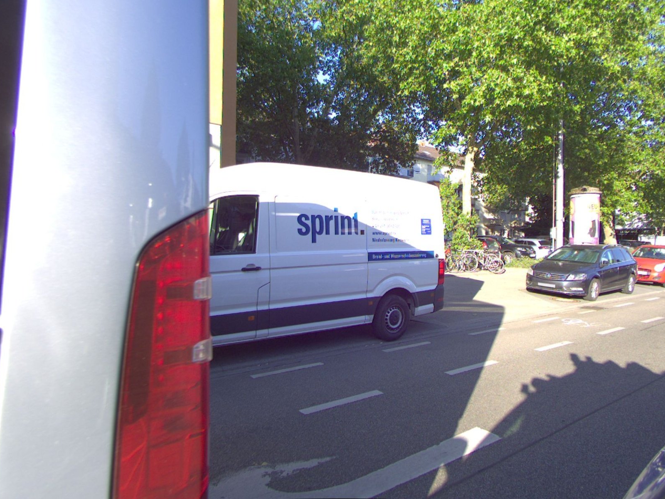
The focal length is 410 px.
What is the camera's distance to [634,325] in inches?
297

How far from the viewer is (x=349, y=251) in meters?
5.97

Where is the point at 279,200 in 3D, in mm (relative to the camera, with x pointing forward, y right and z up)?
(5389, -697, 615)

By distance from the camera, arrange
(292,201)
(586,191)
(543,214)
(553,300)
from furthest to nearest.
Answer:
(543,214) → (586,191) → (553,300) → (292,201)

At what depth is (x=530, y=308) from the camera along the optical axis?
370 inches

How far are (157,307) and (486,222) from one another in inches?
2647

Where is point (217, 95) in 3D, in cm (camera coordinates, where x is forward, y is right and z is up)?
(104, -29, 37)

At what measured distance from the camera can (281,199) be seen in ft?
17.8

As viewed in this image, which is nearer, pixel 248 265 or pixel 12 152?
pixel 248 265

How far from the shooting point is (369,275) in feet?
20.2

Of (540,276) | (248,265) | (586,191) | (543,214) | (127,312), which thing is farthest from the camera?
(543,214)

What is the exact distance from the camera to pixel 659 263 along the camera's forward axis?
14539 millimetres

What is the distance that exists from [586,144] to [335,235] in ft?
80.3

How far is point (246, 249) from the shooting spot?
5.21 meters

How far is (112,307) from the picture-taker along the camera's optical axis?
435 cm

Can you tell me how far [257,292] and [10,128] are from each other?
602 cm

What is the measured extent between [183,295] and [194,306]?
7.4 inches

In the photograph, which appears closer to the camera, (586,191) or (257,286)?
(257,286)

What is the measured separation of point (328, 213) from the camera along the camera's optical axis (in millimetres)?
5756

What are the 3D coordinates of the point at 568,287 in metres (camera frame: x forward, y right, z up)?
(10.88, 6.30, -0.98)

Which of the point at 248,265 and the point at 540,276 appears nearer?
the point at 248,265

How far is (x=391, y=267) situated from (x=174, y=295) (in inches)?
126

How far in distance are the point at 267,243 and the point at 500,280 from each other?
10766 millimetres
